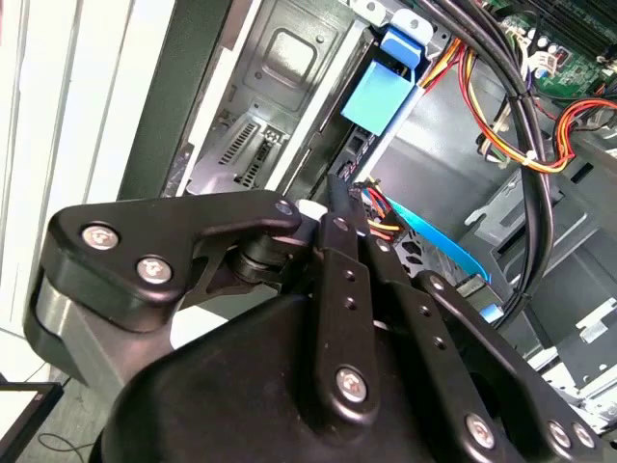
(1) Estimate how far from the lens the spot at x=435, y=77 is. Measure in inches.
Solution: 9.2
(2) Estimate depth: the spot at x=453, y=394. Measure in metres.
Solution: 0.071
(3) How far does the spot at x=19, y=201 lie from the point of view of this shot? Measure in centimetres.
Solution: 40.2
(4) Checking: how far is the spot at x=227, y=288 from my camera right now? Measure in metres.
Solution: 0.108
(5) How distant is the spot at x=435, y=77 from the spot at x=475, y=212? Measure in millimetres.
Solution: 113
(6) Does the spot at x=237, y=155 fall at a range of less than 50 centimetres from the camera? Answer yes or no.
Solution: yes
